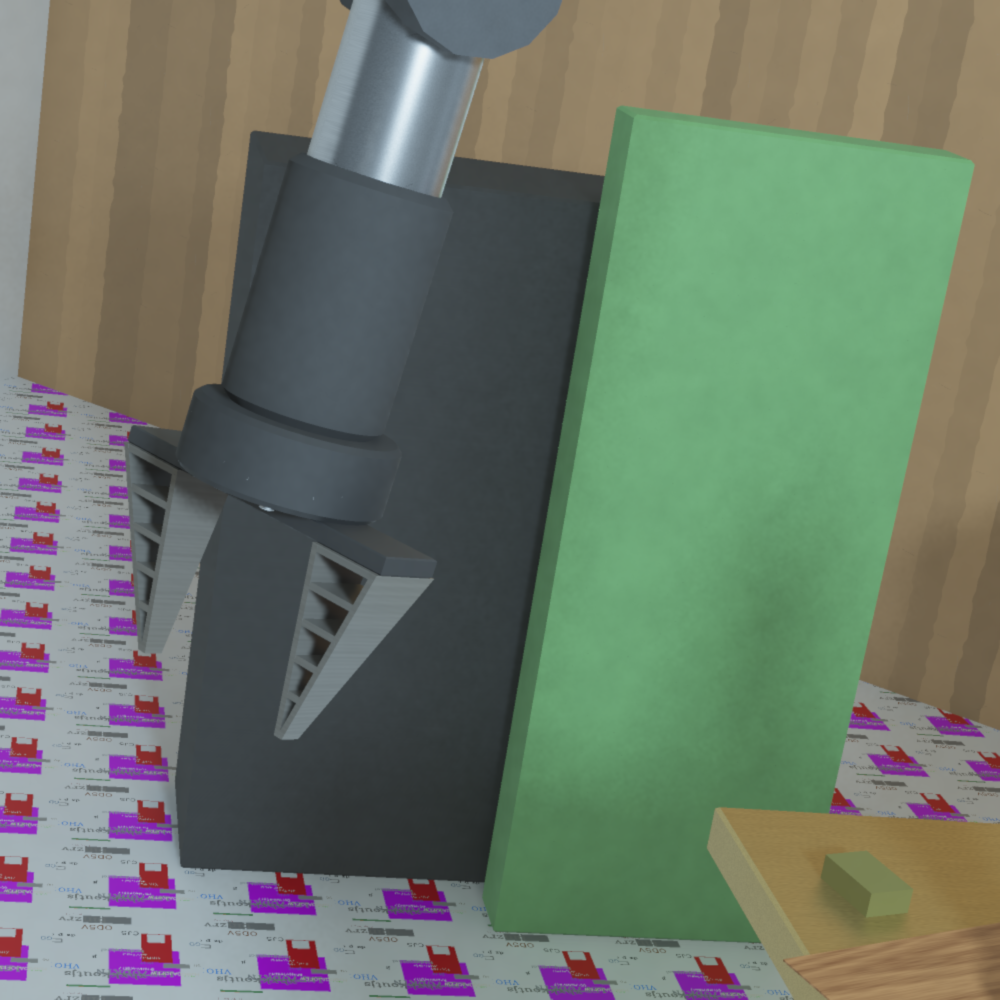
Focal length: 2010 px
Q1. I want the one farther from the camera, the block located at (866, 883) or pixel (810, 809).
A1. Pixel (810, 809), it's more distant.

Q2. Is pixel (429, 335) set back farther from the camera than pixel (846, 900)?
A2. yes

Q3. I need to know if pixel (879, 870) is closer than 3000 millimeters to the camera.
A3. yes

Q4. Checking: how far is pixel (869, 916) from my camera right now?
A4. That's 1034 millimeters.

Q5. how far is it pixel (429, 335) to the block located at (866, 883)
A5. Close to 1463 millimeters.

Q6. Quick one: pixel (840, 61) or pixel (307, 230), which is farther out from the camera?
A6. Pixel (840, 61).

Q7. Judging from the image, how far is pixel (307, 230) from pixel (810, 809)?
A7. roughly 2098 millimeters

Q8. need distance pixel (869, 916) to pixel (840, 61)
A8. I'd say 2628 millimeters.

